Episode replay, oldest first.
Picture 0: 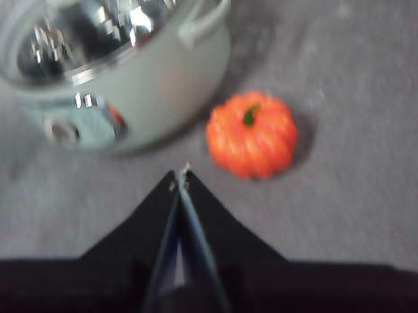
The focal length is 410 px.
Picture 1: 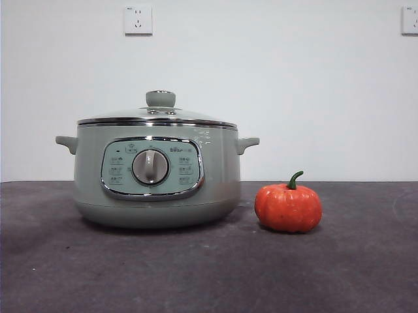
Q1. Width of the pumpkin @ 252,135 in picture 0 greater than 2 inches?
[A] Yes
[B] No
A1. [A]

